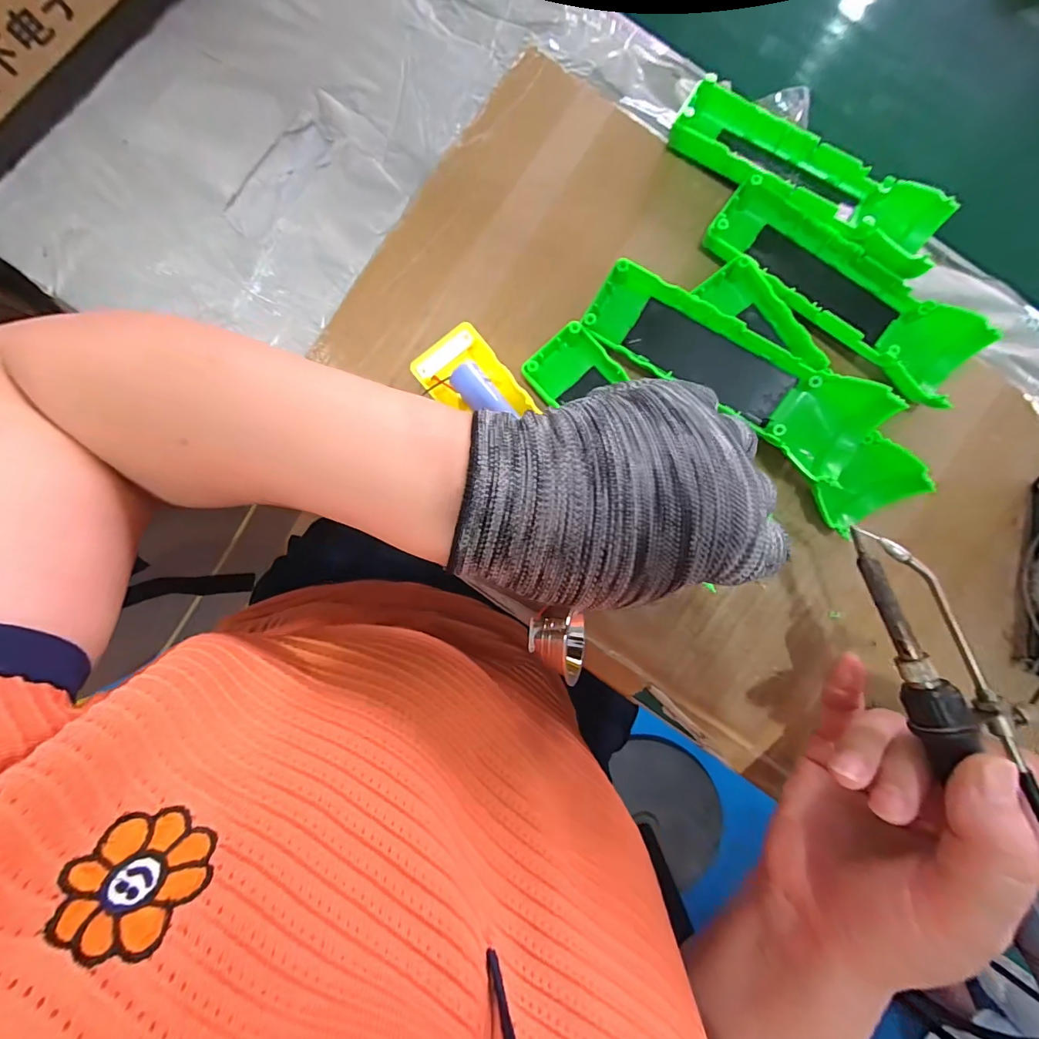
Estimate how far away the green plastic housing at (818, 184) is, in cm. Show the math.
Endpoints: (678, 114), (930, 239)
Real size: about 16.2 cm
Size in pixels = sqrt((930 - 678)^2 + (239 - 114)^2) = 281 px
Focal length: about 450 px
Depth = focal length * real size / size in pixels = 450 * 16.2 / 281 = 25.9 cm
